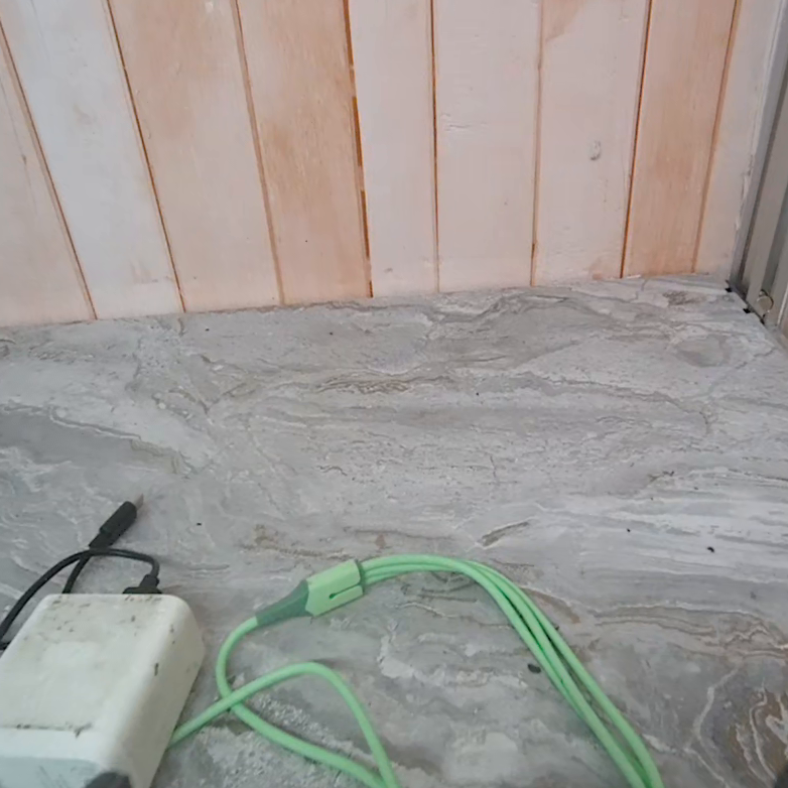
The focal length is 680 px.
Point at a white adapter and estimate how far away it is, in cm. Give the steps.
Location: (74, 707)
Endpoints: (2, 654), (159, 762)
Size in the image = √((159 - 2)² + (762 - 654)²) = 191 px
Actual size ≈ 5.9 cm
Depth = focal length · actual size / size in the image = 680 · 5.9 / 191 = 21.0 cm
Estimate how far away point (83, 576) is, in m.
0.280
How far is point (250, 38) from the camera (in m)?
0.413
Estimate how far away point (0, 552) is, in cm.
29.2
